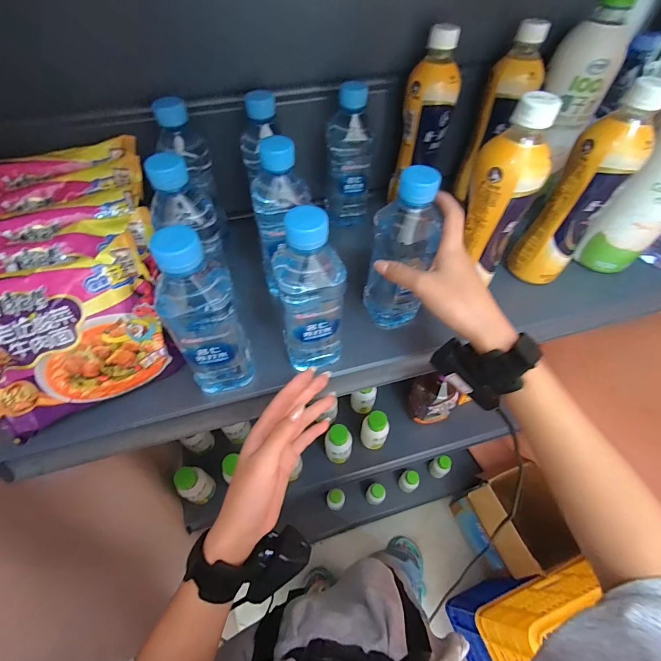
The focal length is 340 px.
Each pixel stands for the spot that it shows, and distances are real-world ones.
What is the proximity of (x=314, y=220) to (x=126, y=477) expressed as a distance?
0.546 meters

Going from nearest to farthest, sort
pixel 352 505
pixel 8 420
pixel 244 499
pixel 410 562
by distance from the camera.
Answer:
pixel 244 499, pixel 8 420, pixel 410 562, pixel 352 505

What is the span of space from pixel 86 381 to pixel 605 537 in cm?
43.1

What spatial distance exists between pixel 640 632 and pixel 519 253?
368 millimetres

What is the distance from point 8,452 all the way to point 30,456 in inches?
0.68

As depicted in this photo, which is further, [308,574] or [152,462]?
[308,574]

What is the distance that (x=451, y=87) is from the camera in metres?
0.409

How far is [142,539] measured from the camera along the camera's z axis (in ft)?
1.626

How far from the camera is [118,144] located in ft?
1.305

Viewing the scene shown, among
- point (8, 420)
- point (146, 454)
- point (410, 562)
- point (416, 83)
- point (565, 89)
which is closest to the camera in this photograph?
point (8, 420)

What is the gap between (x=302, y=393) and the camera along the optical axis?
32.2cm

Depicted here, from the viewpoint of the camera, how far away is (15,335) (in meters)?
0.282

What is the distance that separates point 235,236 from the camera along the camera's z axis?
0.497 meters

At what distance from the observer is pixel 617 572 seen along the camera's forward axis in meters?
0.238

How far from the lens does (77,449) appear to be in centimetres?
33.5

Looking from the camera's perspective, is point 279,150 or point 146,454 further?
point 146,454

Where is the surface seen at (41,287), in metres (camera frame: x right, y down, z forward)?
(-0.236, -0.035, 0.281)

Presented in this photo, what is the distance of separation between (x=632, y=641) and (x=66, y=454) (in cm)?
45.8

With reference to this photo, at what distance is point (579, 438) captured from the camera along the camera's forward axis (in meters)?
0.247

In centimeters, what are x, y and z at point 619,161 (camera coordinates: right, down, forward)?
(27.3, -16.0, 32.5)

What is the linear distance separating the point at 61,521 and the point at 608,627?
0.528 meters

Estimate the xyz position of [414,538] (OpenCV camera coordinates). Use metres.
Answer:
(0.309, 0.765, 1.269)

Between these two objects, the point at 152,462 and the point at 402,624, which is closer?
the point at 402,624
